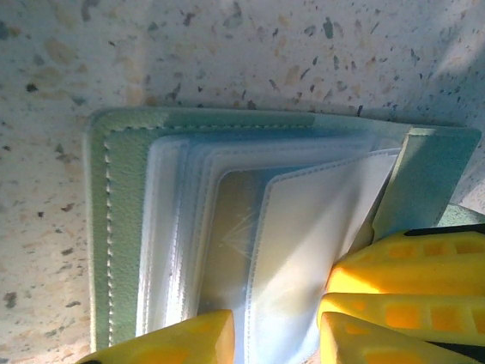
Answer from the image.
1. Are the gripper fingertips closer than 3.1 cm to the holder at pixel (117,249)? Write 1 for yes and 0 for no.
0
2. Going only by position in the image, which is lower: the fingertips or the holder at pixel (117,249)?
the fingertips
